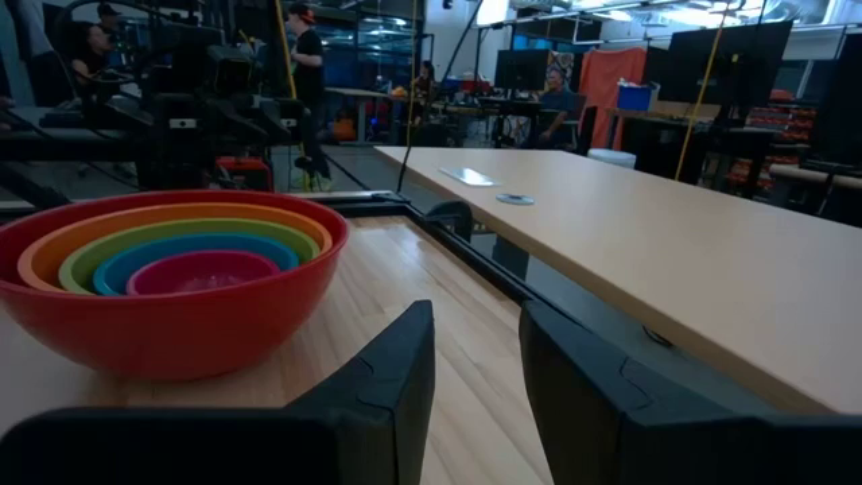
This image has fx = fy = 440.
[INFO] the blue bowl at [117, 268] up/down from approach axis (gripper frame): 10 cm down
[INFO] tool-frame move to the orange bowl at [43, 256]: 31 cm to the left, then 7 cm down, then 22 cm forward
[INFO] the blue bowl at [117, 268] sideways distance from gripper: 29 cm to the left
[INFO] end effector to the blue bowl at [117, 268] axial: 25 cm
